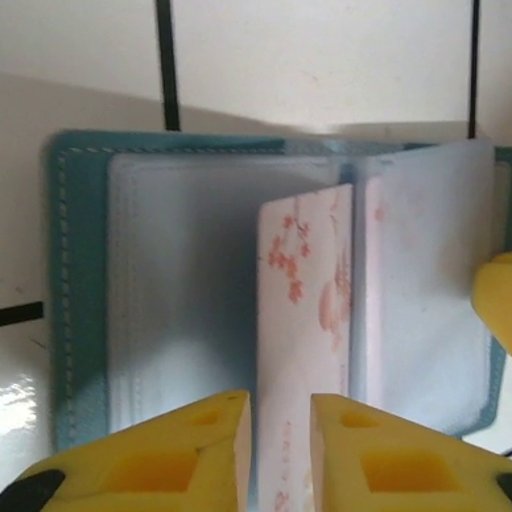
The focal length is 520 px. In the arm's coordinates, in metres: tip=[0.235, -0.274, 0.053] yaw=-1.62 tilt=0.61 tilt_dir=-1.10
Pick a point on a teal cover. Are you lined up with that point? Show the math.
Teal cover: pixel (75, 263)
Going straight down, the gripper lands at: (208, 354)
Offset right in the picture ≈ -0.028 m
Offset up in the picture ≈ 0.025 m
Picture right, in the arm's axes = (cos(yaw), sin(yaw)) = (cos(-1.62), sin(-1.62)) = (-0.049, -0.999)
Picture up, in the arm's axes = (-sin(yaw), cos(yaw)) = (0.999, -0.049)
Move = offset right * picture right + offset up * picture up = -0.028 * (-0.049, -0.999) + 0.025 * (0.999, -0.049) = (0.026, 0.027) m
Goal = tip + move = (0.235, -0.274) + (0.026, 0.027) = (0.261, -0.247) m
Distance to move = sqrt(0.026^2 + 0.027^2) = 0.037 m
Lined up (within 0.02 m)? 0.037 >= 0.02, so no
